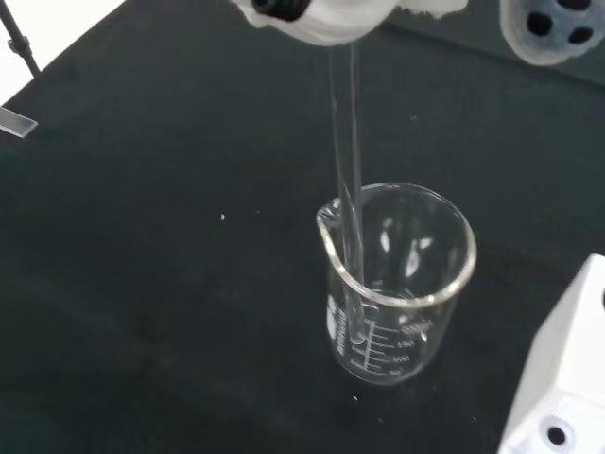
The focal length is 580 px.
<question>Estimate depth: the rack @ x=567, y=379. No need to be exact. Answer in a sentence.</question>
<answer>The distance between the lens and the rack @ x=567, y=379 is 24 cm.</answer>
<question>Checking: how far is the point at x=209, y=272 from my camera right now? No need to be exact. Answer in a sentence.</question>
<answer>The z-distance from the camera to the point at x=209, y=272 is 37 cm.</answer>
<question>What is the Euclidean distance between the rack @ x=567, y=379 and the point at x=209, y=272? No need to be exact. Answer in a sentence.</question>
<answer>The rack @ x=567, y=379 and the point at x=209, y=272 sit about 22 cm from each other.</answer>
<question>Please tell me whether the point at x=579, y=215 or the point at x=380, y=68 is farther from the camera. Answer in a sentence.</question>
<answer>Of the point at x=579, y=215 and the point at x=380, y=68, the one sitting further away is the point at x=380, y=68.</answer>
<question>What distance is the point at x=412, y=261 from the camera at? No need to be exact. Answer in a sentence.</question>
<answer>The camera is separated from the point at x=412, y=261 by 31 cm.</answer>
